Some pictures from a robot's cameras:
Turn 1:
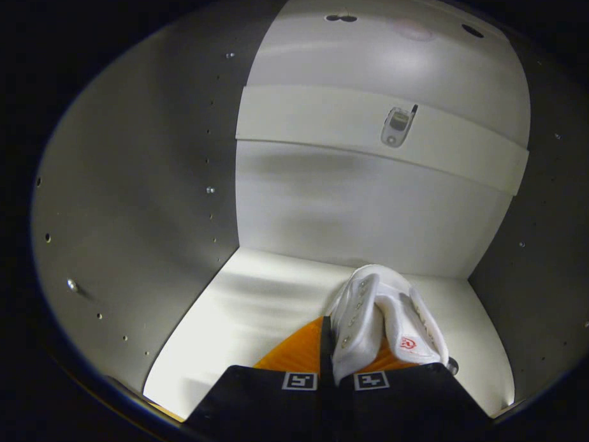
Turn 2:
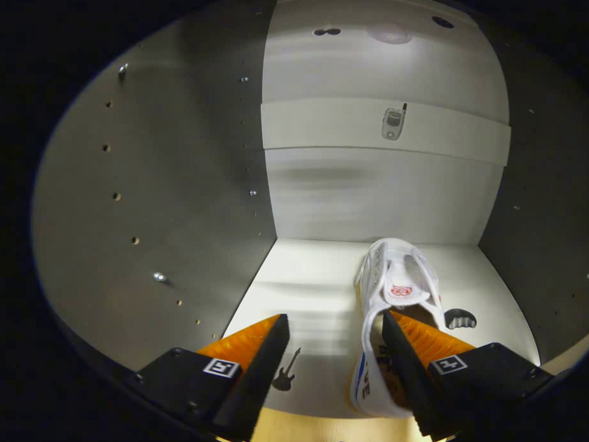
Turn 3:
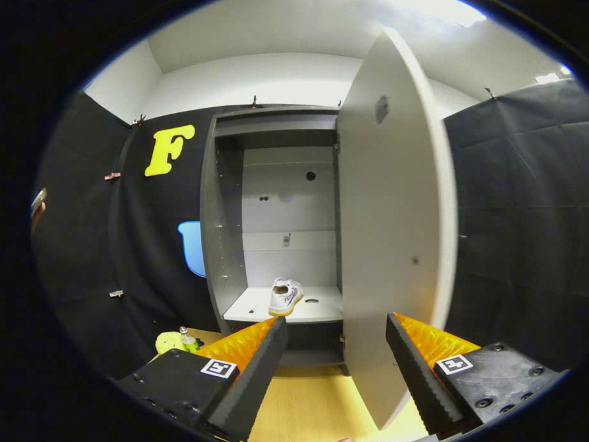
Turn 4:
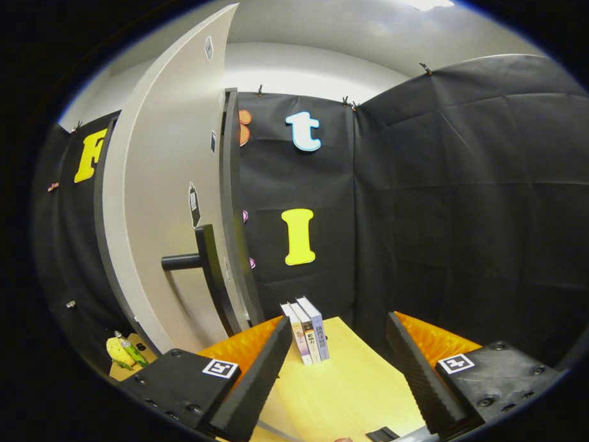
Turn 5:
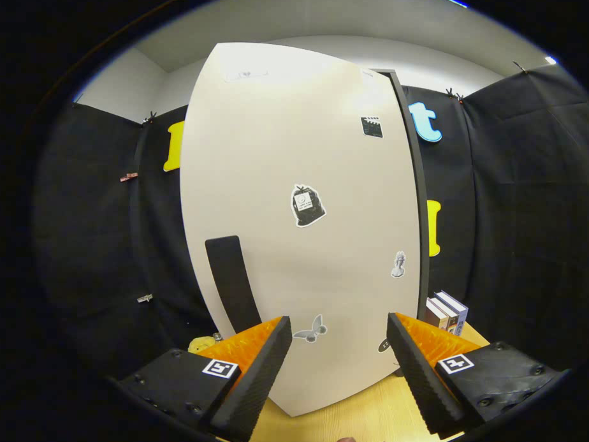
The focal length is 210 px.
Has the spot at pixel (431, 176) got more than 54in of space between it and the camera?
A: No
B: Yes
A

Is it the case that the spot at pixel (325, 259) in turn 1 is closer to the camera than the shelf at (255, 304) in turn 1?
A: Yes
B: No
B

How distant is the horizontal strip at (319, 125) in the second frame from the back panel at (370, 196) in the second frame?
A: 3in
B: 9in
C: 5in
C

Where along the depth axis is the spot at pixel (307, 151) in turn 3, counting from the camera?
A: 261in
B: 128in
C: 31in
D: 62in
C

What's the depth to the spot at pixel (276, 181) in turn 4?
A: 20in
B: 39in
B

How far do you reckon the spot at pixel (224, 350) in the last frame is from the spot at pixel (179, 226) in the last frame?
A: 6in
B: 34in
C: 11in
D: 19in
B

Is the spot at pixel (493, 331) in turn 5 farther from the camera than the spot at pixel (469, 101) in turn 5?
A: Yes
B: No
B

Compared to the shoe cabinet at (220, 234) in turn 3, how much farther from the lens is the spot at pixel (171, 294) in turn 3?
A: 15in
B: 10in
B

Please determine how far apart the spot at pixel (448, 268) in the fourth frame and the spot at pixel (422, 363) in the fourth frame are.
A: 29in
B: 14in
A

